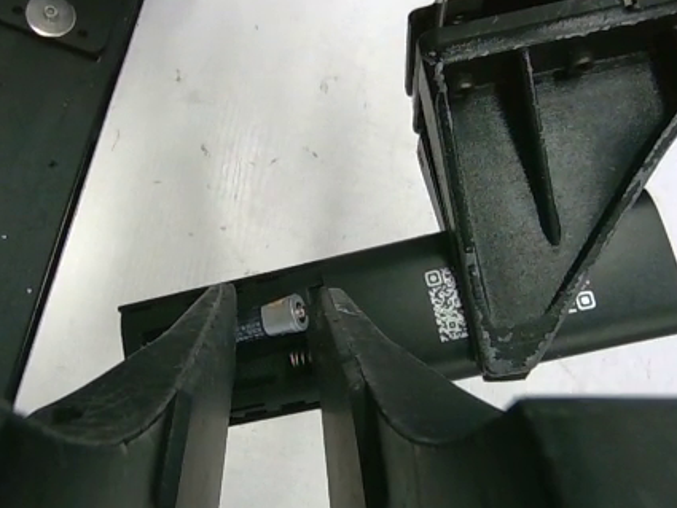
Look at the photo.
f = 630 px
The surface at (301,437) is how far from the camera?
I'd estimate 40.6 cm.
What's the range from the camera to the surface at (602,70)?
16.4 cm or so.
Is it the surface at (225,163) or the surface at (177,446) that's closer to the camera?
That's the surface at (177,446).
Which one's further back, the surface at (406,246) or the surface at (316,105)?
The farther one is the surface at (316,105).
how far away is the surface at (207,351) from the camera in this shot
It's about 10.4 cm away.
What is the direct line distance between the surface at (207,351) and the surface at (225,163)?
Somewhere around 32.2 cm.
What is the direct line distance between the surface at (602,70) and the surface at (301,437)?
~30.6 cm
